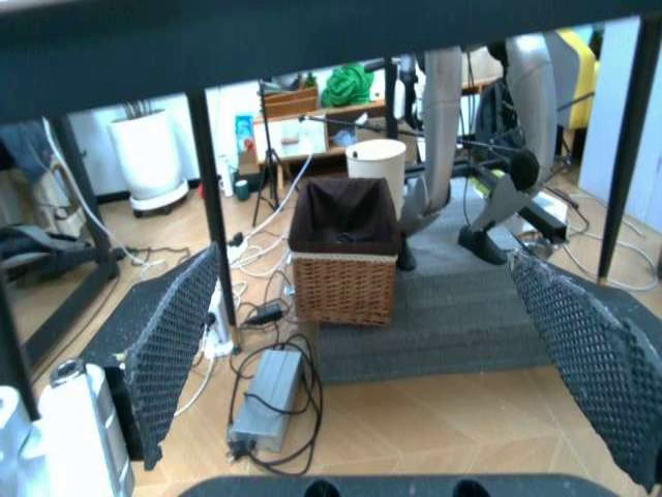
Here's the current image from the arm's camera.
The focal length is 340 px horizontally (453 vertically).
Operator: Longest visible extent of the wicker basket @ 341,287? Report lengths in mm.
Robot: 291 millimeters
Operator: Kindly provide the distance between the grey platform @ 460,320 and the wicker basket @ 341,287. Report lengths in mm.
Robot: 370 millimeters
